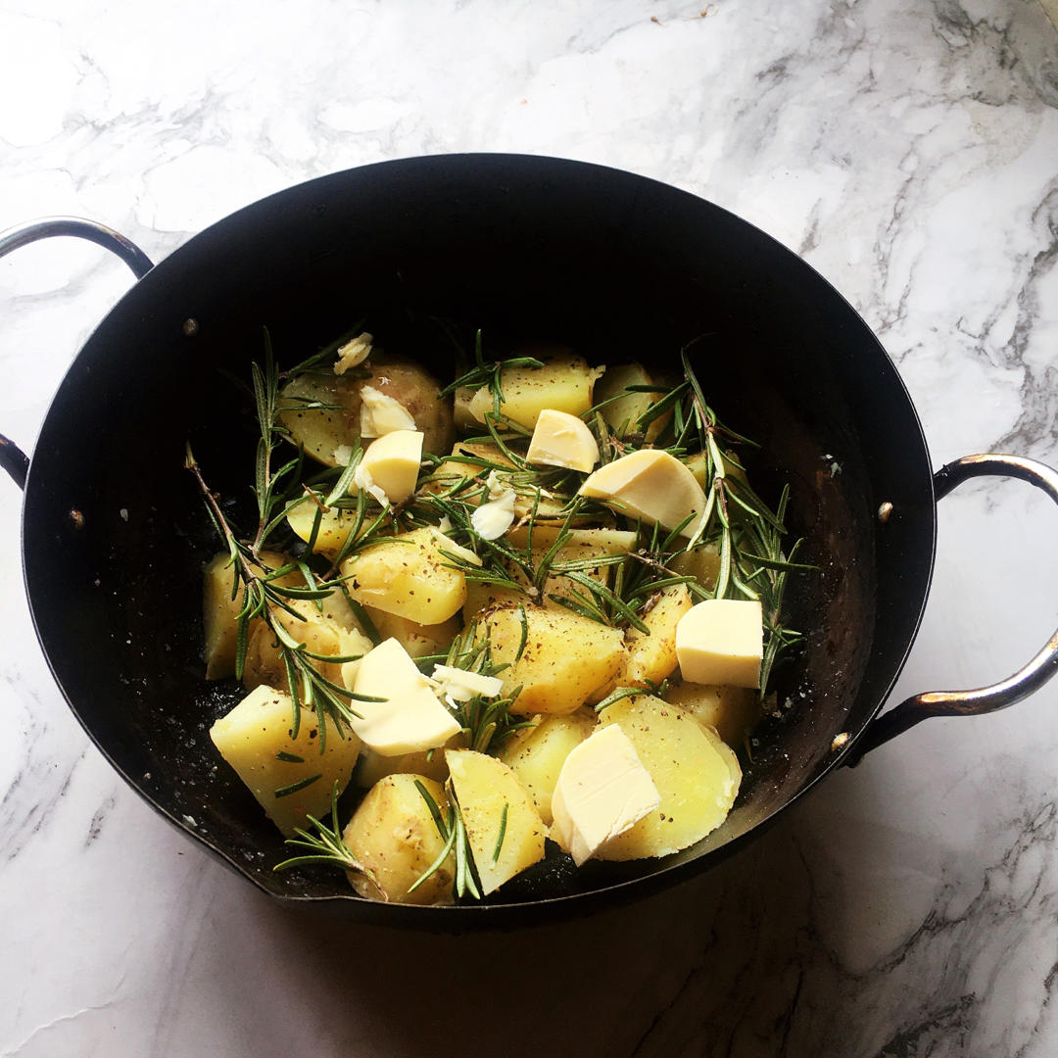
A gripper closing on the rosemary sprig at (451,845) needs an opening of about 20 mm.
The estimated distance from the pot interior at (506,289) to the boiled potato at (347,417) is 68 mm.
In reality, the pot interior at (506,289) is 269 mm wide.
